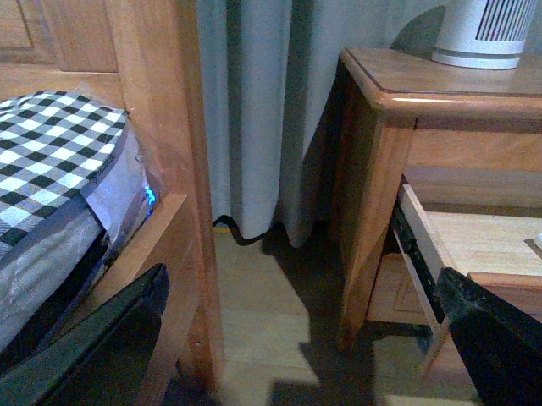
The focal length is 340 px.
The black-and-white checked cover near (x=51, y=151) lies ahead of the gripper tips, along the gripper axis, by 0.152 m.
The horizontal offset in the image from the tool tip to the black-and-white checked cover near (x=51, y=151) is 0.167 m to the left.
